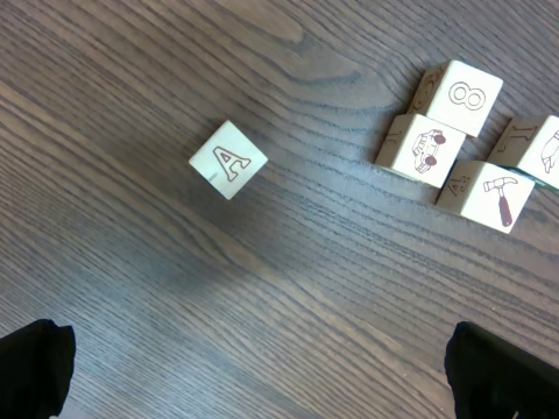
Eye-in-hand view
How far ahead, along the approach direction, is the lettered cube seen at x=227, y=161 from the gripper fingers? 4.5 in.
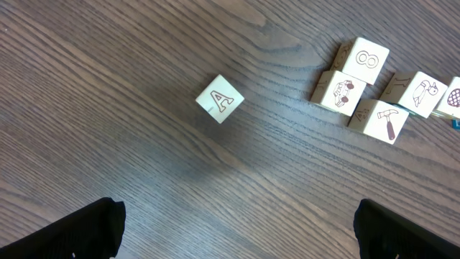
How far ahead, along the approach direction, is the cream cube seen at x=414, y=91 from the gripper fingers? 4.6 in.
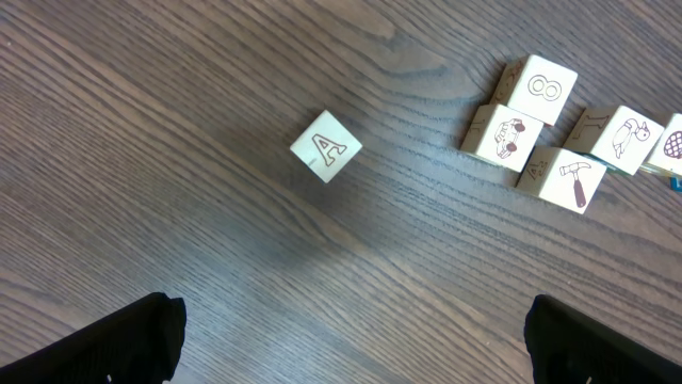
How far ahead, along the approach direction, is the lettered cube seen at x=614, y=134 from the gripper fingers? 4.7 in.
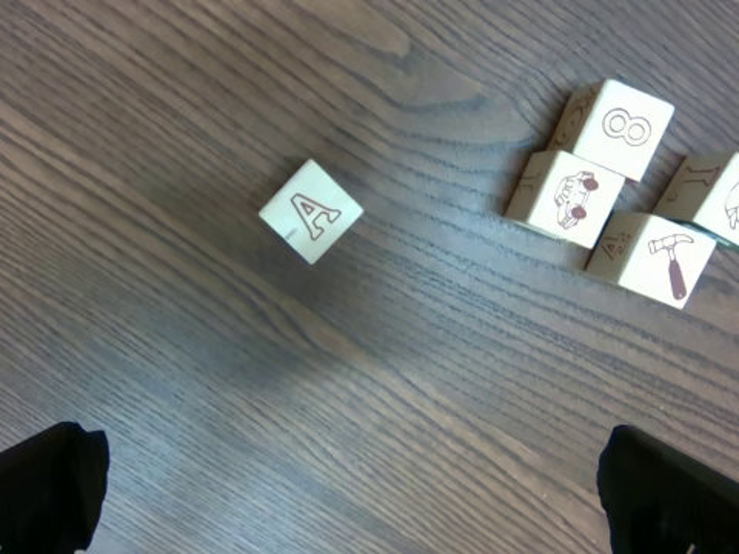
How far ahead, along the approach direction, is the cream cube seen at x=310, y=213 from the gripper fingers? 4.5 in.
